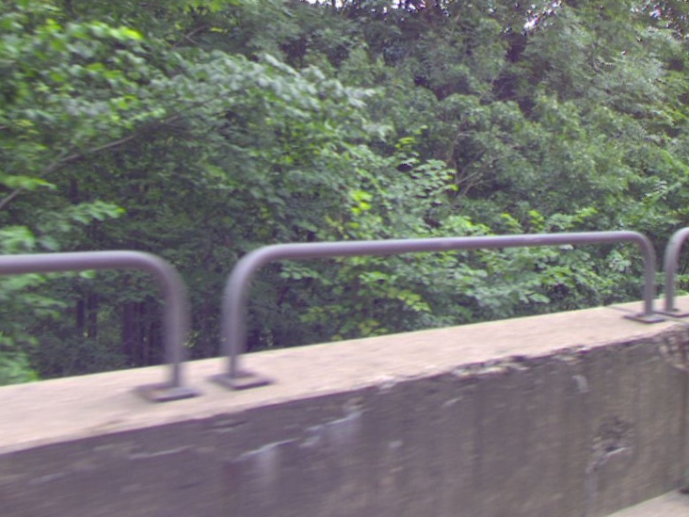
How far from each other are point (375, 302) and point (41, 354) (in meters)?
6.06

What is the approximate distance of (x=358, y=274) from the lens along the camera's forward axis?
10149 mm

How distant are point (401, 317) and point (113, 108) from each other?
5161mm

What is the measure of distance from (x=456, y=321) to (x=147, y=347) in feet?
53.3

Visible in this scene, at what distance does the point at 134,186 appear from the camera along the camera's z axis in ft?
38.7

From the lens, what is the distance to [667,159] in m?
16.9

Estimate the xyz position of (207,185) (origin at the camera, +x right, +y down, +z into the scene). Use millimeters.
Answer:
(-1663, -842, 11239)

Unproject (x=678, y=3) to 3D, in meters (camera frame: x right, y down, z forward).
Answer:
(10.35, -7.63, 28.63)

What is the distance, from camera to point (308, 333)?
14.7 m

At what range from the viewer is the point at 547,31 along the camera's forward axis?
61.8 feet

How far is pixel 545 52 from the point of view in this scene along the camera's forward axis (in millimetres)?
19466

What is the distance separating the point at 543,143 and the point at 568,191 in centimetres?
110

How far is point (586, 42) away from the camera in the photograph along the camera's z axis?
19120 mm

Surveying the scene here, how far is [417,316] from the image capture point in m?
10.1

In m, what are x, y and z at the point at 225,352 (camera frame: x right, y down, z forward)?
(-2.24, 1.67, 17.66)

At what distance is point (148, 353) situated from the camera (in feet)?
99.2
